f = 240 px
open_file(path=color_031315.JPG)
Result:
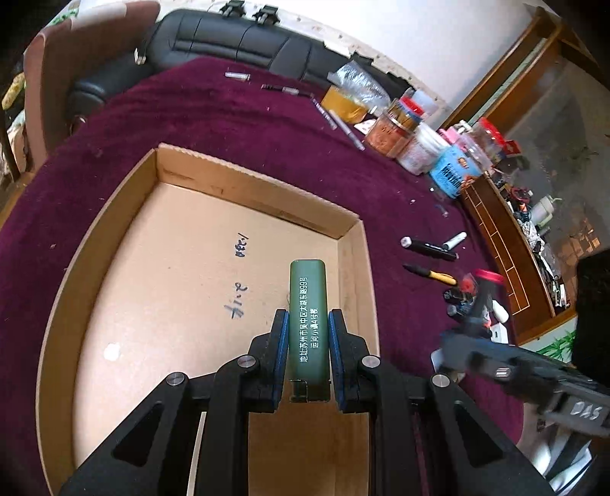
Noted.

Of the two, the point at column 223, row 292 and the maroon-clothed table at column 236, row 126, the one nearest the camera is the point at column 223, row 292.
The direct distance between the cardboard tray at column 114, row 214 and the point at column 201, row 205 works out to 79mm.
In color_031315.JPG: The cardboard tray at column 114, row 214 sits 120mm from the camera.
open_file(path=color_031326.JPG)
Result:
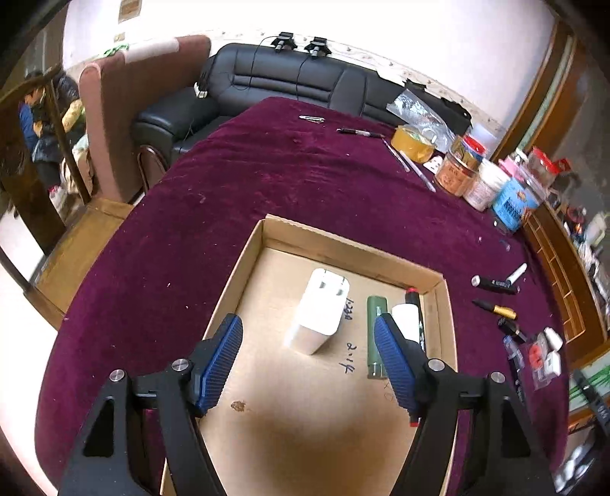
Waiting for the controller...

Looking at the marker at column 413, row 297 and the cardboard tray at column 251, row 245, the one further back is the marker.
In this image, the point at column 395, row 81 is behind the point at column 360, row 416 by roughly 900mm.
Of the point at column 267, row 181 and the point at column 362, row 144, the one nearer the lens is the point at column 267, row 181.
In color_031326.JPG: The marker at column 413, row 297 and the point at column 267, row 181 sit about 227mm from each other.
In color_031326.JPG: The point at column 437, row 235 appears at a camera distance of 326mm.
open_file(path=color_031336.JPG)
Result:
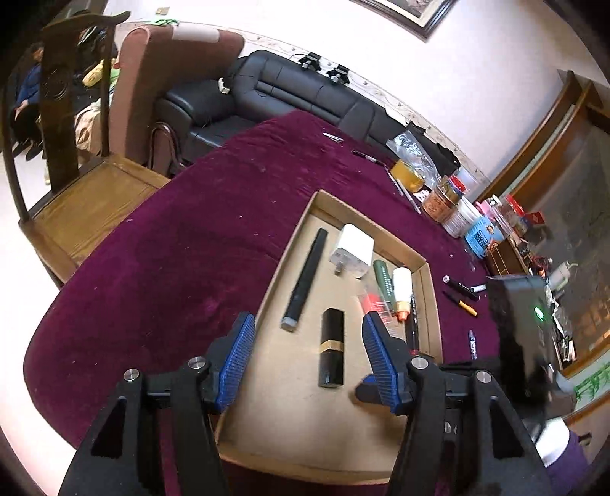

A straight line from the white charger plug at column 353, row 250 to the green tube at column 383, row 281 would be 61mm long.
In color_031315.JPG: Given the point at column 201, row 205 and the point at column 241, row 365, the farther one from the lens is the point at column 201, row 205.
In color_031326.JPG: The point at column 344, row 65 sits 1023mm from the camera.
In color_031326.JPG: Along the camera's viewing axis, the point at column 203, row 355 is 77mm out.
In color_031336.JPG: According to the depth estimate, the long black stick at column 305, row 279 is 234mm from the camera.
